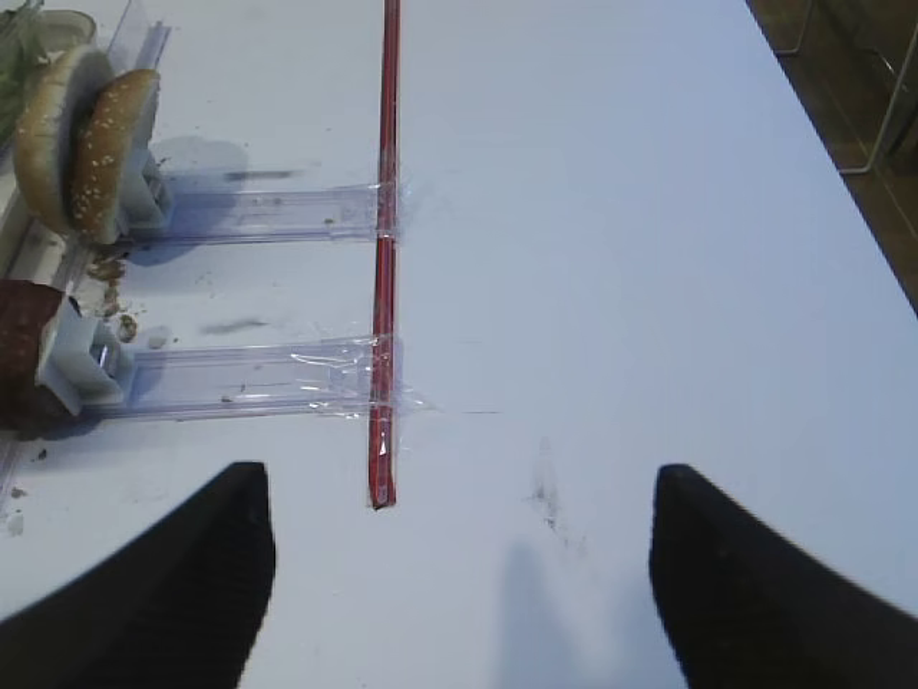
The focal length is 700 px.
**Question:** Figure out the distance from the fingertips to the red strip at pixel (383, 305).
**Answer:** 24.7 centimetres.

